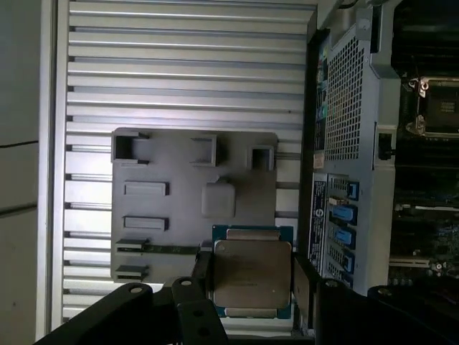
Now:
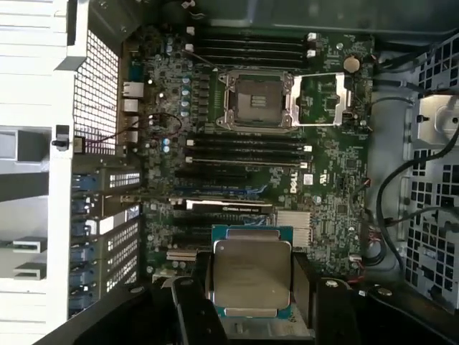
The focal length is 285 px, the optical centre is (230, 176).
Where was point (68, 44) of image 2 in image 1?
[371, 51]
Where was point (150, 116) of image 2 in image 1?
hidden
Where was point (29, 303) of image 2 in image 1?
hidden
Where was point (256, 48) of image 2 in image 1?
[447, 54]
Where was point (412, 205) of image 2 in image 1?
out of view
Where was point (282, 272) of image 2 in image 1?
moved
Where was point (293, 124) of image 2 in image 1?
out of view
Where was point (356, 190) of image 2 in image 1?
out of view
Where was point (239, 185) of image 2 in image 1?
[426, 190]
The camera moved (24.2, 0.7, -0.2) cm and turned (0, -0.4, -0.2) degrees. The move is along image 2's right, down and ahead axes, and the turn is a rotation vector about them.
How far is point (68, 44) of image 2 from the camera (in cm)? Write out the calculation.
Match in image 1: (371, 51)
Lens distortion: small
With the camera's turn undone = (371, 51) rotated by (0, 0.4, 0.2) degrees = (374, 51)
Parallax in x = 374 - 68 = 306 px
Pixels from centre = 374 - 230 = 144 px
Depth = (focal length * move right - pixels from centre * move ahead) / parallax = (285 * 24.2 - 144 * (-0.2)) / 306 = (6897 - (-28.8)) / 306 = 6925.8 / 306 = 22.6 cm
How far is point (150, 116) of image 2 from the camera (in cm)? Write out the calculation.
Match in image 1: hidden, so can't triangulate
Depth by eye ~ 34.6 cm
